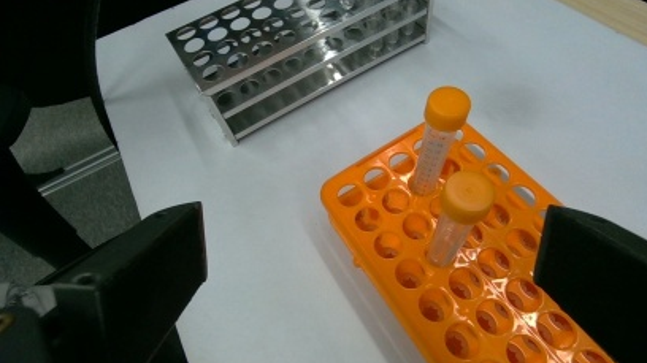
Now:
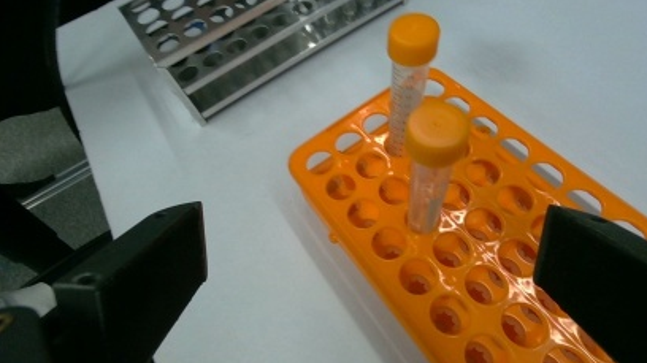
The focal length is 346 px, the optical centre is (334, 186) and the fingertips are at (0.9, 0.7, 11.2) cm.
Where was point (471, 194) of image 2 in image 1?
[484, 234]
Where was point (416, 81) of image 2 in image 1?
[446, 142]
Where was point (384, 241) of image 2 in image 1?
[403, 269]
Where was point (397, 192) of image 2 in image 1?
[418, 227]
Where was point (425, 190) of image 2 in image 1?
[447, 231]
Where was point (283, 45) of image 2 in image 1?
[313, 76]
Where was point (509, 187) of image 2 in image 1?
[517, 230]
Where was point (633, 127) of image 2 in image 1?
[629, 175]
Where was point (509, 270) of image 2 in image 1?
[514, 303]
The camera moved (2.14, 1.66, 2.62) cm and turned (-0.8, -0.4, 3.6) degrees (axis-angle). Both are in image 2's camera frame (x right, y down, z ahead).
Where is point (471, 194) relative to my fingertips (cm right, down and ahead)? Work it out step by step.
Match in image 1: (484, 234)
Lens distortion: small
With the camera's turn undone = (484, 234) rotated by (0.8, 0.4, -3.6) degrees = (489, 220)
Shift in y = 220 - 194 = 26 px
Pixels from centre = 220 - 186 = 34 px
Depth = (focal length * move down - pixels from centre * move ahead) / shift = (346 * 1.66 - 34 * 2.62) / 26 = (574.36 - 89.08) / 26 = 485.28 / 26 = 18.7 cm
Right of the camera = (x - centre x) * depth / focal length = (471 - 334) * 18.7 / 346 = 7.4 cm
Down from the camera = (y - centre y) * depth / focal length = (194 - 186) * 18.7 / 346 = 0.4 cm
From the fingertips = (right, down, depth) - fingertips = (7.4, 0.4, 18.7) - (0.9, 0.7, 11.2) = (6.5, -0.3, 7.5) cm
Would the fingertips close on that exact spot? no
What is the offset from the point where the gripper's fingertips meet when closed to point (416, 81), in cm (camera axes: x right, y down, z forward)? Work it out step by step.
Match in image 1: (446, 142)
Lens distortion: small
With the camera's turn undone = (446, 142) rotated by (0.8, 0.4, -3.6) degrees = (446, 130)
Shift in y = 130 - 81 = 49 px
Pixels from centre = 130 - 186 = -56 px
Depth = (focal length * move down - pixels from centre * move ahead) / shift = (346 * 1.66 - (-56) * 2.62) / 49 = (574.36 - (-146.72)) / 49 = 721.08 / 49 = 14.7 cm
Right of the camera = (x - centre x) * depth / focal length = (416 - 334) * 14.7 / 346 = 3.5 cm
Down from the camera = (y - centre y) * depth / focal length = (81 - 186) * 14.7 / 346 = -4.5 cm
From the fingertips = (right, down, depth) - fingertips = (3.5, -4.5, 14.7) - (0.9, 0.7, 11.2) = (2.6, -5.2, 3.5) cm
Would the fingertips close on that exact spot? no
